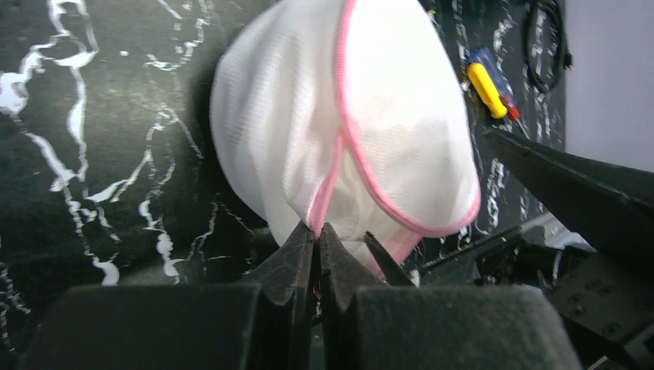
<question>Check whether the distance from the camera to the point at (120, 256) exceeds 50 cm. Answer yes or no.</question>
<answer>no</answer>
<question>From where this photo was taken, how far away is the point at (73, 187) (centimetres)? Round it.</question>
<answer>That's 18 cm.</answer>
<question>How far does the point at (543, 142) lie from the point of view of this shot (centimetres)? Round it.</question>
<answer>The point at (543, 142) sits about 55 cm away.</answer>
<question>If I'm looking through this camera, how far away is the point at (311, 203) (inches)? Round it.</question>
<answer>Looks like 5 in.</answer>
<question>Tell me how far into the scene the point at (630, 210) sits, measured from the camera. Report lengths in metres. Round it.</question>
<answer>The depth is 0.12 m.</answer>
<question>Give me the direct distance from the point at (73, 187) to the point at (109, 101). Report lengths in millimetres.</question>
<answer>Roughly 53 mm.</answer>
